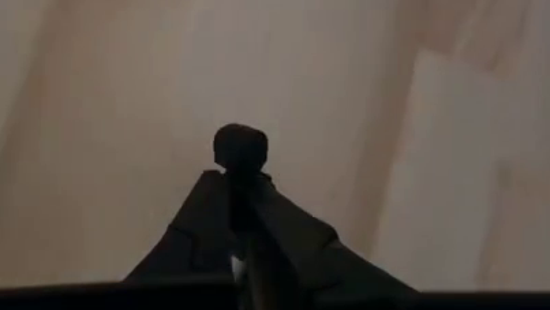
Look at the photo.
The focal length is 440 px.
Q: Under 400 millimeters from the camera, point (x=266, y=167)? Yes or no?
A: Yes.
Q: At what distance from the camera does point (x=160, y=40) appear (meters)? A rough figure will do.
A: 0.15
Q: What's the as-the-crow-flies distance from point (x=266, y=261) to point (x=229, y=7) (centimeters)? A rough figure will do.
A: 11
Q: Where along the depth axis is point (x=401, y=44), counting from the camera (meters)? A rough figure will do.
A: 0.18
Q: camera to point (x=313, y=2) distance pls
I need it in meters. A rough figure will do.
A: 0.17
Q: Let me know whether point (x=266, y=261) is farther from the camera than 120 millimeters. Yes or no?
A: No.
